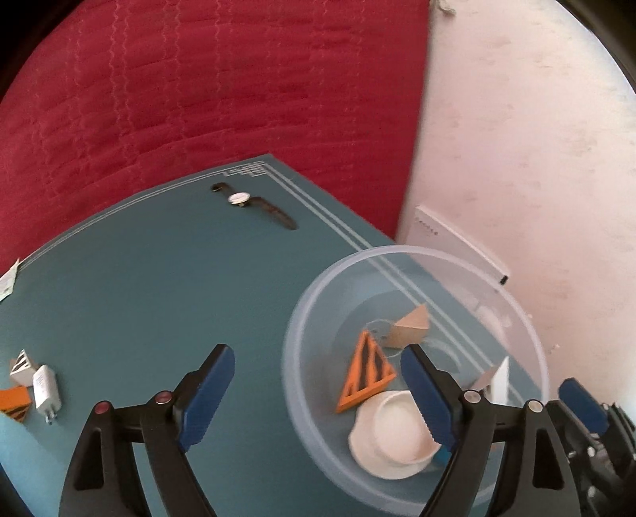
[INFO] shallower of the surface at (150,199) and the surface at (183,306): the surface at (183,306)
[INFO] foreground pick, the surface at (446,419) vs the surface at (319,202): the surface at (446,419)
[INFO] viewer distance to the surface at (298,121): 17.9 inches
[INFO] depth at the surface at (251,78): 13.4 inches
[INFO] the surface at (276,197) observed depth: 13.5 inches
